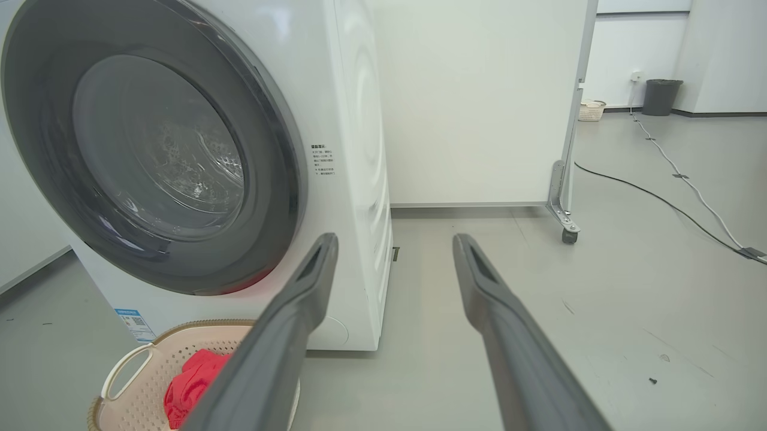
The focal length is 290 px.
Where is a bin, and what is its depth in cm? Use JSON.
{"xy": [658, 96], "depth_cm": 231.0}
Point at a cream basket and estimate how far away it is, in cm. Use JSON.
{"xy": [137, 383], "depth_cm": 48.3}
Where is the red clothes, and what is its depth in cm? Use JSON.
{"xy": [191, 383], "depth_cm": 49.1}
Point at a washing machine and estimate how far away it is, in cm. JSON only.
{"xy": [359, 179], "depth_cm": 45.6}
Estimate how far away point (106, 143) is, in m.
0.468
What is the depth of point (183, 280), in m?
0.502
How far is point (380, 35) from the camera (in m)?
0.818
